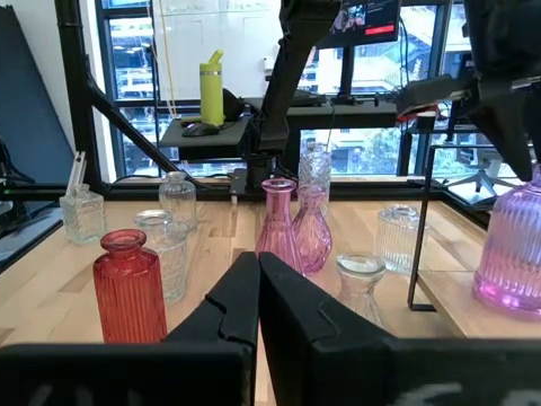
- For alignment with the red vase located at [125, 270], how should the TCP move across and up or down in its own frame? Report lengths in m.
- Shift 0.086 m left and 0.087 m down.
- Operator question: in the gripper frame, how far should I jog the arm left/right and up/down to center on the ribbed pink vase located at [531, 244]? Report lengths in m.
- Go 0.233 m right and 0.076 m down.
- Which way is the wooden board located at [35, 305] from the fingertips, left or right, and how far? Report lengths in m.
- It's 0.237 m left.
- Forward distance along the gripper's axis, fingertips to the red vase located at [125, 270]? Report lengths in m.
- Close to 0.143 m.
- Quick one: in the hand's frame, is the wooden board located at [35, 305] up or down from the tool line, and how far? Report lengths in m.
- Go 0.207 m down.
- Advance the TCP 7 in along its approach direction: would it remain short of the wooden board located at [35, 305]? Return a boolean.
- True
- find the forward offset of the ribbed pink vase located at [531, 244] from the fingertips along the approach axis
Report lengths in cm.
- It's 16.4 cm.
